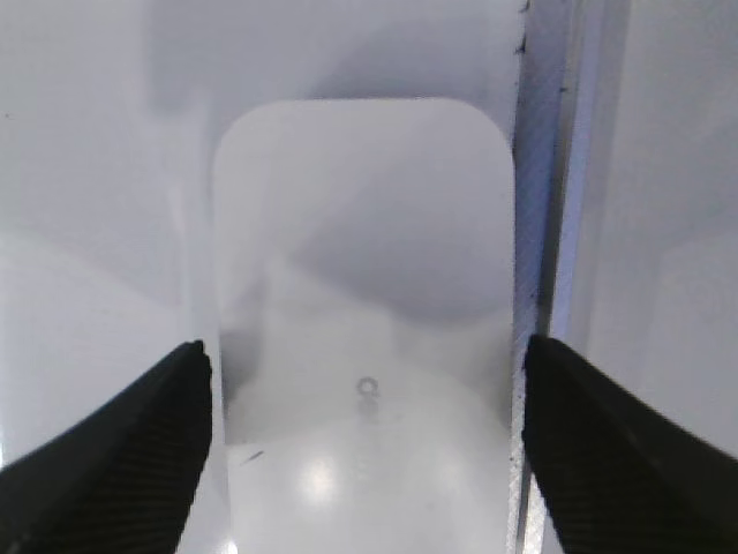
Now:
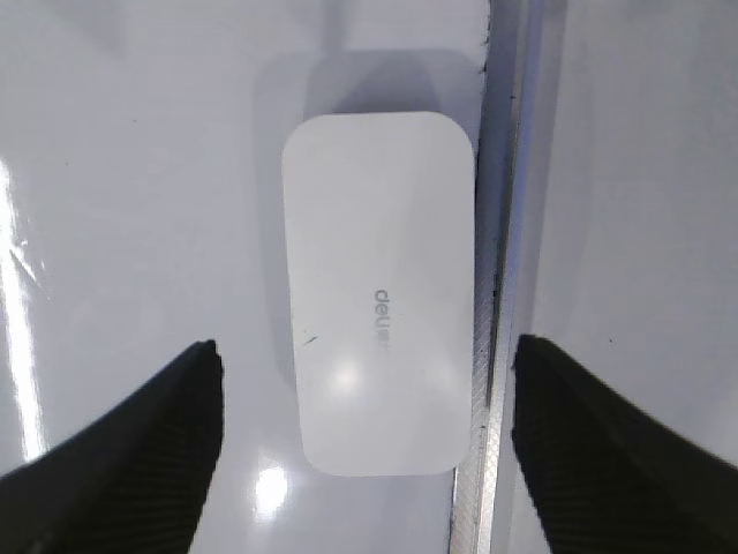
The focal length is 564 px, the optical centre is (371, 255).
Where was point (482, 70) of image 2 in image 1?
[520, 50]
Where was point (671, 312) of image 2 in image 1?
out of view
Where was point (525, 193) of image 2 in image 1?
[576, 229]
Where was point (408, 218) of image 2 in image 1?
[413, 263]
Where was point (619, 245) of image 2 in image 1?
[708, 305]
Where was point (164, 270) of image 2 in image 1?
[51, 333]
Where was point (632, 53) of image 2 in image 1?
[730, 34]
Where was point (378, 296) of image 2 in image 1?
[363, 386]
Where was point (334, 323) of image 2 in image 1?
[293, 429]
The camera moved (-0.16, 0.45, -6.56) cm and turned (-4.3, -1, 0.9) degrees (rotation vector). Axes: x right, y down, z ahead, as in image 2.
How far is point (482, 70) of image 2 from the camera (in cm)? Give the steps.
Match in image 1: (520, 50)
Lens distortion: small
Without the rotation = (520, 50) rotated by (4.3, 1, -0.9) degrees = (532, -3)
Parallax in y = -3 − 70 = -73 px
Pixels from centre = -3 − 255 = -258 px
Depth = (focal length × move down − pixels from centre × move ahead) / parallax = (564 × 0.45 − (-258) × (-6.56)) / (-73) = (253.8 − 1692.48) / (-73) = -1438.68 / (-73) = 19.7 cm
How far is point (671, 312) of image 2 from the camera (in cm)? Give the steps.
Match in image 1: out of view, so can't triangulate
Depth by eye ≈ 22.7 cm
